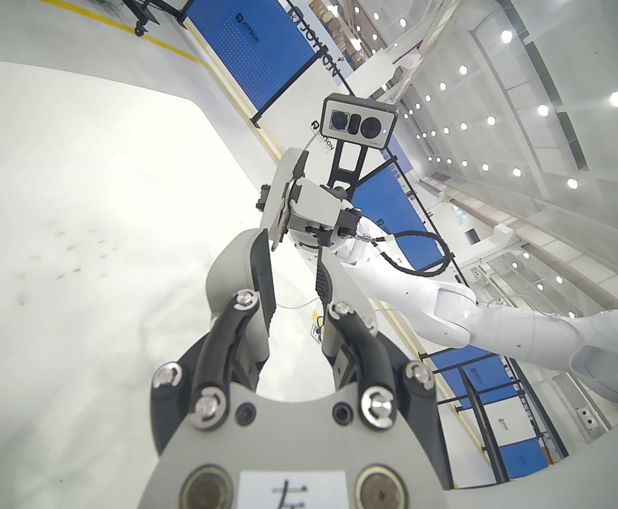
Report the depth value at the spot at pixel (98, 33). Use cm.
132.3 cm
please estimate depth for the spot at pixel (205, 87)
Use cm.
218.4 cm
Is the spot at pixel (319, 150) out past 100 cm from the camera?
yes
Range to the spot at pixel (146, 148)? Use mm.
358 mm
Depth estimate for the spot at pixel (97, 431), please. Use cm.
17.7 cm
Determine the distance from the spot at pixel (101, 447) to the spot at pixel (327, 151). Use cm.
291.5 cm
